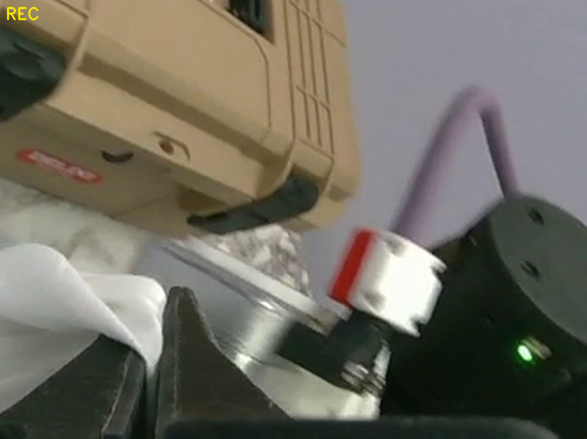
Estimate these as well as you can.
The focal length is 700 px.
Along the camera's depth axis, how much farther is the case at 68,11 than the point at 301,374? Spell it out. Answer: twenty centimetres
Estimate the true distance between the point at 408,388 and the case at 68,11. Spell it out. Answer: twenty-seven centimetres
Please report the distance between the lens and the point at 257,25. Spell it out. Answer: fifty-four centimetres
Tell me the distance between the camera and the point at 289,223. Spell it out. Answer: sixty-one centimetres
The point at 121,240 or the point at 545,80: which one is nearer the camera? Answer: the point at 121,240
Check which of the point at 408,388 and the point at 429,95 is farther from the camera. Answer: the point at 429,95
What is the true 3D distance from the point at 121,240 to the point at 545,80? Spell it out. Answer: forty-nine centimetres
